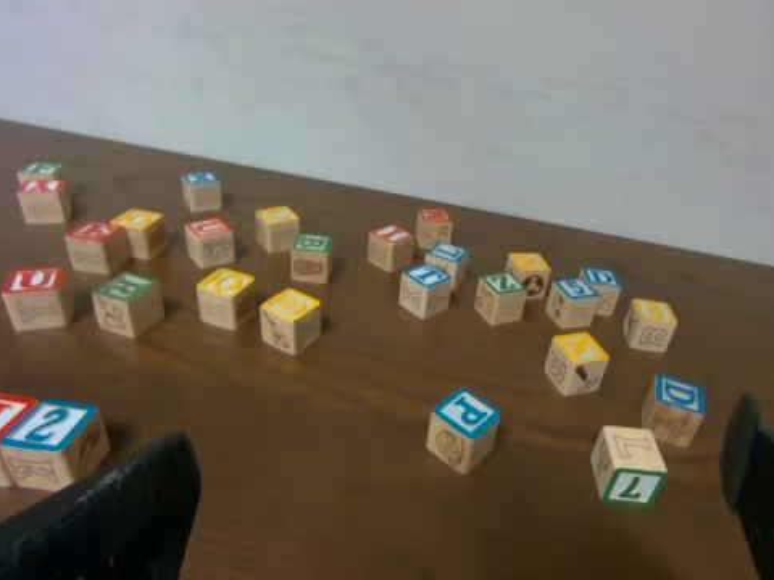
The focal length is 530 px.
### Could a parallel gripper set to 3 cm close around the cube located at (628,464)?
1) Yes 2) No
2

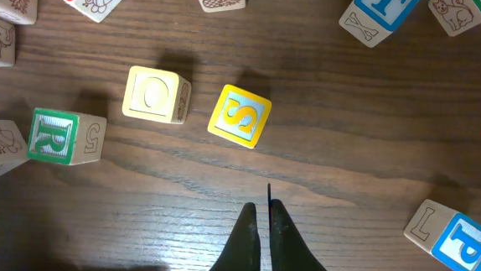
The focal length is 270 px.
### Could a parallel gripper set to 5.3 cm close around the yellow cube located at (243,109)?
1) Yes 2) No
1

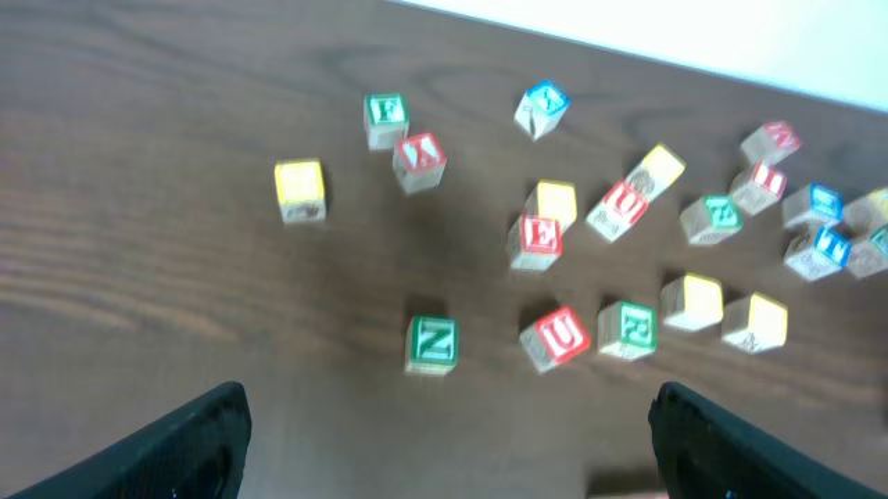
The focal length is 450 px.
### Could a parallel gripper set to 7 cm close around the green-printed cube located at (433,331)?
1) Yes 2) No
1

